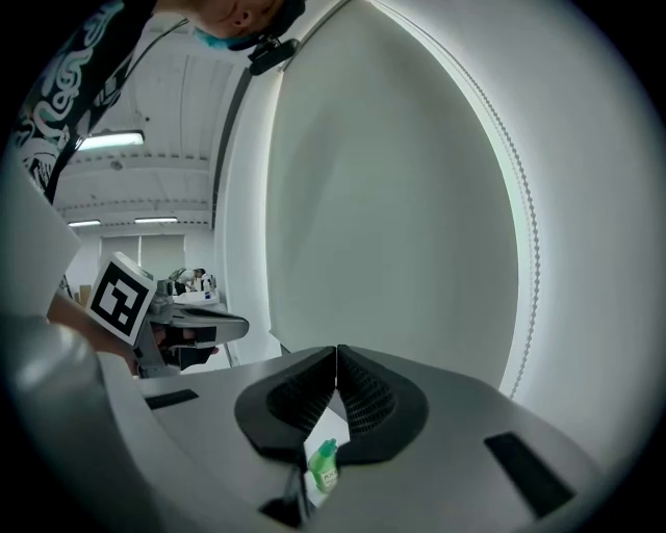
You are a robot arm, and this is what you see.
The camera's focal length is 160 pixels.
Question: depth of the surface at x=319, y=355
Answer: Looks like 8.9 cm.

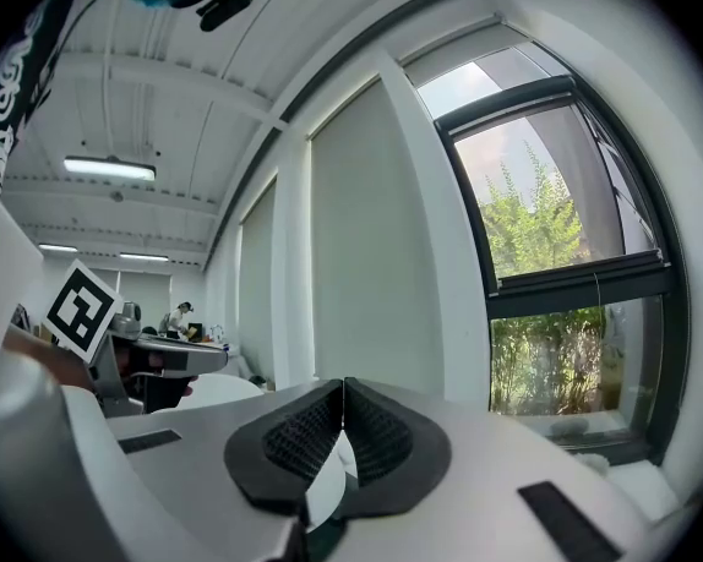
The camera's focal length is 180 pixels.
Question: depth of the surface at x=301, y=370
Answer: Looks like 105.8 cm.

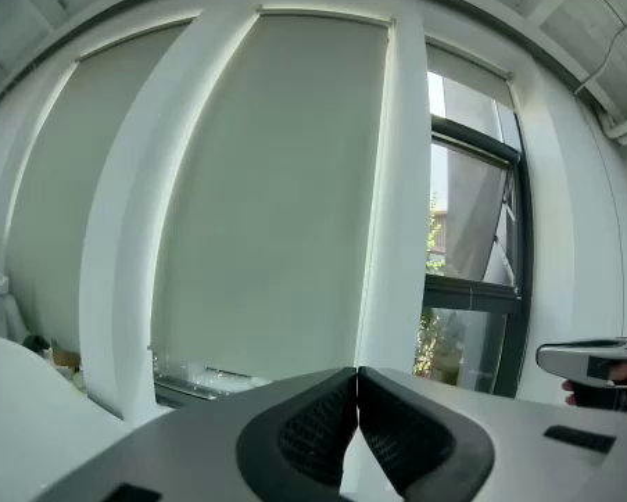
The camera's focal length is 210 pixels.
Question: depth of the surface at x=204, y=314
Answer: Looks like 74.5 cm.

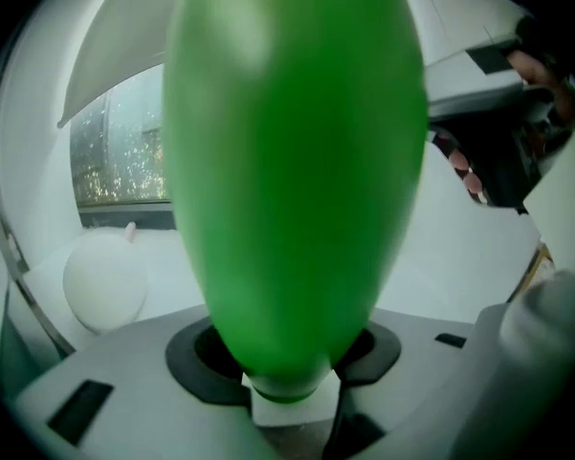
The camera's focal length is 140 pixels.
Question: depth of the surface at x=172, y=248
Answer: Looks like 22.9 cm.

